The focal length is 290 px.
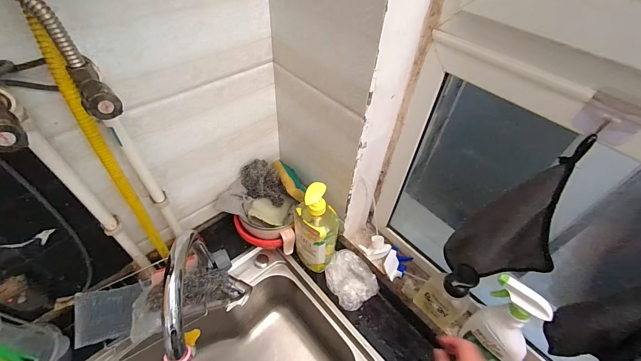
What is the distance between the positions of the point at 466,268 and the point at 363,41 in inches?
17.12

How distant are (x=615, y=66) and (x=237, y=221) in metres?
0.694

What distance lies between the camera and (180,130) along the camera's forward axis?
0.544 metres

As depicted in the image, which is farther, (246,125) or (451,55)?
(246,125)

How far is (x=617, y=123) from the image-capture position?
32.9 centimetres

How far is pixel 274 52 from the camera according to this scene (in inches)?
22.81

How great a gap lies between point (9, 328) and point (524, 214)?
834 millimetres

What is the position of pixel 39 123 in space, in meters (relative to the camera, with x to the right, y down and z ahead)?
(-0.370, -0.074, 0.386)

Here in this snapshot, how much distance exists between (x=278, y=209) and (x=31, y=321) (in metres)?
0.491

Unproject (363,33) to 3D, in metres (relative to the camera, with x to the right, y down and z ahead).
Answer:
(0.058, -0.199, 0.398)

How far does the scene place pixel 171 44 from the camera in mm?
453

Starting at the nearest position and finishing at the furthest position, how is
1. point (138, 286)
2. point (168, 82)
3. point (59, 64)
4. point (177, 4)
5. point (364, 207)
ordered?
point (59, 64)
point (177, 4)
point (168, 82)
point (138, 286)
point (364, 207)

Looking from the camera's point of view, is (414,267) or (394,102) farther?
(414,267)

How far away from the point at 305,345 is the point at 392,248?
1.104 ft

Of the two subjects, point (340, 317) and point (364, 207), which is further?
point (364, 207)

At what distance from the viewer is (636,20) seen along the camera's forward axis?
0.304 meters

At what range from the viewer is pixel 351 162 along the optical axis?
564 mm

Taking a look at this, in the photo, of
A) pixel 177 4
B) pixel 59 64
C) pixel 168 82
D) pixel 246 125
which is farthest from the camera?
pixel 246 125

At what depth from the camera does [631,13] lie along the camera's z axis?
30.7 cm

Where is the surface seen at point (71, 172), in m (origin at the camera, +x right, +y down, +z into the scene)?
(-0.381, -0.013, 0.448)

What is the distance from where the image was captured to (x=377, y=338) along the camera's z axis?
1053 millimetres

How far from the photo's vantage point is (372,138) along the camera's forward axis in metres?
0.542

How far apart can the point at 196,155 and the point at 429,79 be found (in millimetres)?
466
